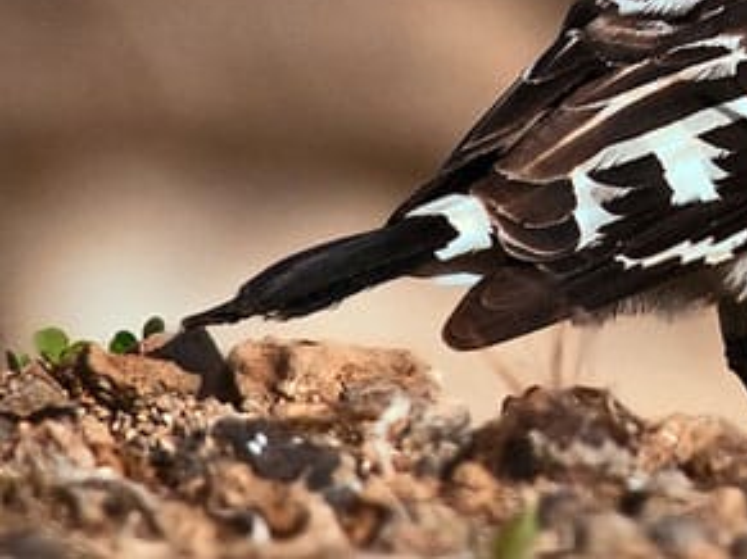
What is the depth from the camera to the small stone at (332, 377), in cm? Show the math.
Edges: (229, 376), (439, 384)
Actual span parallel to the image plane ~ 3.3 cm
Apparent span = sqrt((439 - 229)**2 + (384 - 376)**2) = 210 px
Focal length ~ 35100 px
Depth = focal length * actual span / apparent span = 35100 * 3.3 / 210 = 551.6 cm
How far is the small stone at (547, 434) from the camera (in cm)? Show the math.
Edges: (474, 435), (646, 434)
Actual span parallel to the image plane ~ 2.6 cm
Apparent span = sqrt((646 - 474)**2 + (435 - 434)**2) = 172 px
Depth = focal length * actual span / apparent span = 35100 * 2.6 / 172 = 530.6 cm
